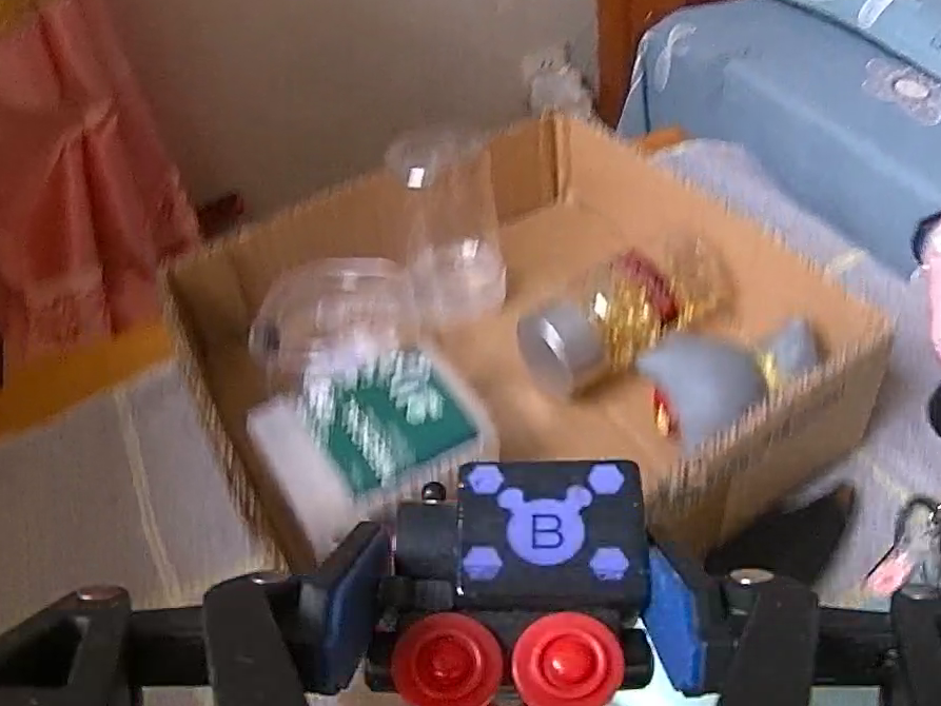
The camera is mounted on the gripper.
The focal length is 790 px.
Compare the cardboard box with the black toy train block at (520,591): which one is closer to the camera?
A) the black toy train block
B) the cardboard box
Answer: A)
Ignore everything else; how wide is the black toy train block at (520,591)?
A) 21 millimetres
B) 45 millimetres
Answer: B)
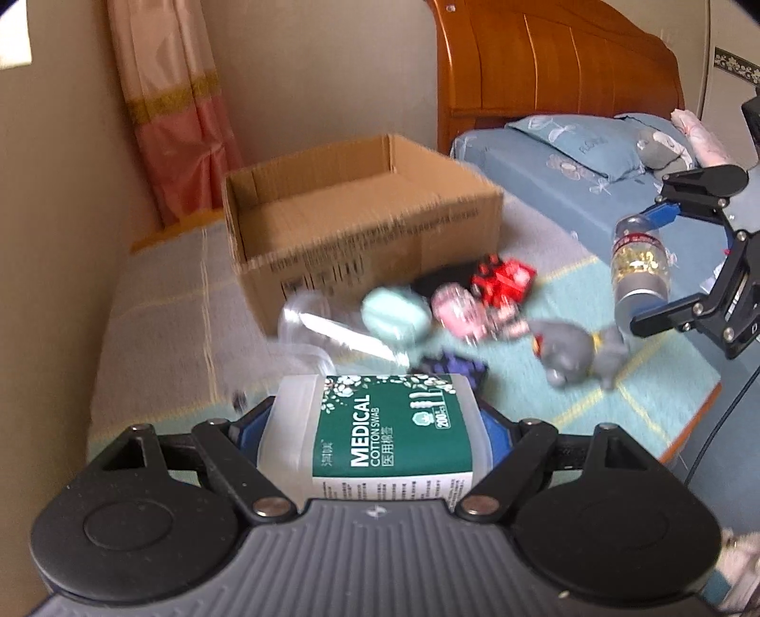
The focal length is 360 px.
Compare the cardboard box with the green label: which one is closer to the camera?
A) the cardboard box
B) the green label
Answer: B)
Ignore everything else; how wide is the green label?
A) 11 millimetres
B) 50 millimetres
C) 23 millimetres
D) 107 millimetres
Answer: B)
